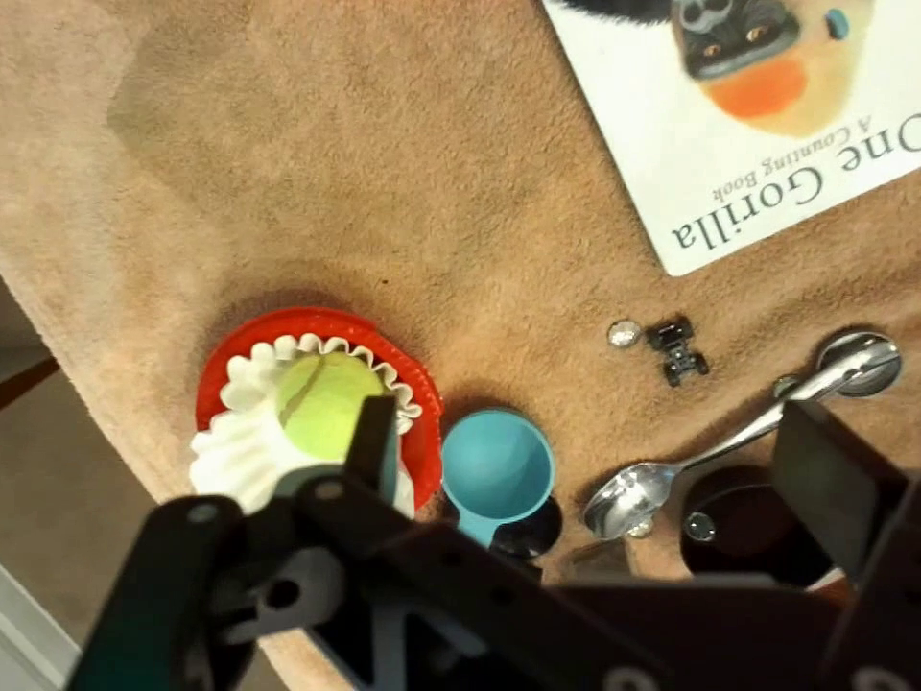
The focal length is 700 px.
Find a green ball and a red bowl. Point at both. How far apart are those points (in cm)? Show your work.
Green ball: at (327, 382), depth ≈ 38.3 cm
Red bowl: at (302, 320), depth ≈ 37.7 cm
Offset in the image plane ≈ 3.6 cm
Depth offset = 38.3 − 37.7 = 0.6 cm
Total distance = √(offset in the image plane² + depth offset²) = √(3.6² + 0.6²) = 3.6 cm
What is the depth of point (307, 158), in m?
0.395
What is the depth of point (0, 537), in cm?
147.9
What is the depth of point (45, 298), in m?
0.448
